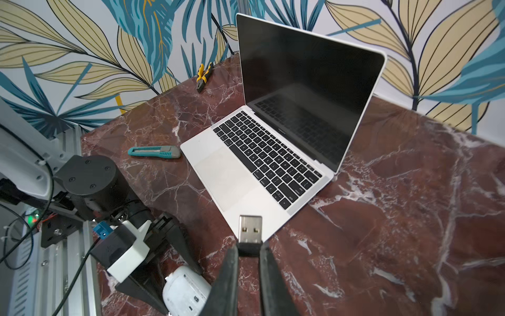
As the camera sees it, how much left or right, up or down, and forward or back does the keyboard at [286, 176] need to travel to get to the laptop at [265, 158]? Report lengths in mm. Use signs: + is right and down and forward. -> -40, -32, +35
Does the keyboard at [286, 176] have a width larger than 60mm? (yes/no) -> yes
